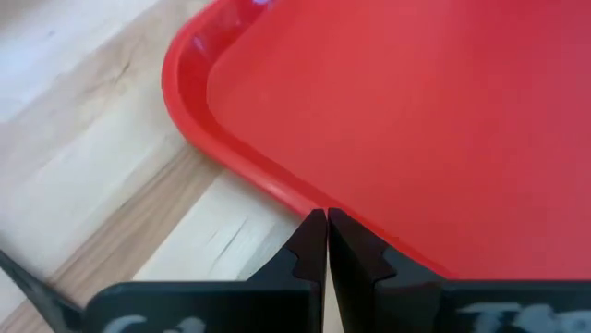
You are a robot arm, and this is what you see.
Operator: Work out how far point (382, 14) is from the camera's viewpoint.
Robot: Somewhere near 0.228 m.
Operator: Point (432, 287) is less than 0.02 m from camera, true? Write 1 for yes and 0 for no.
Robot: 0
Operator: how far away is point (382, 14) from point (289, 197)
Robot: Estimated: 0.167 m.
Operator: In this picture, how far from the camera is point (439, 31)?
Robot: Close to 0.222 m.
